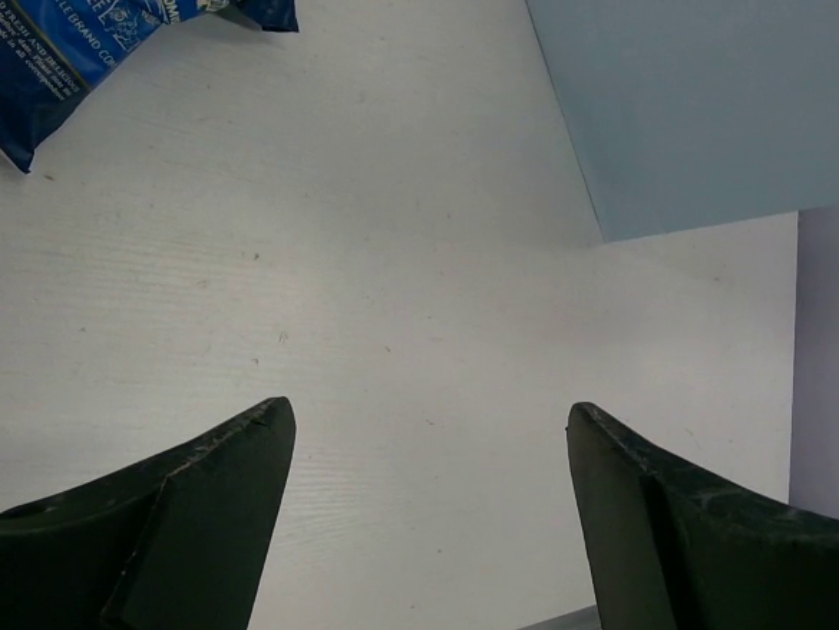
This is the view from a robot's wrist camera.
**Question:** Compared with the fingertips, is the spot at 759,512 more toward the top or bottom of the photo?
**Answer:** bottom

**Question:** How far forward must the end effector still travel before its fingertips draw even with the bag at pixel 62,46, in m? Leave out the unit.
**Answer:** 0.140

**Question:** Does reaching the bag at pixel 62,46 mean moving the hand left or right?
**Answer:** left

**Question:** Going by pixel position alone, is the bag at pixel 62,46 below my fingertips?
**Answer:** no

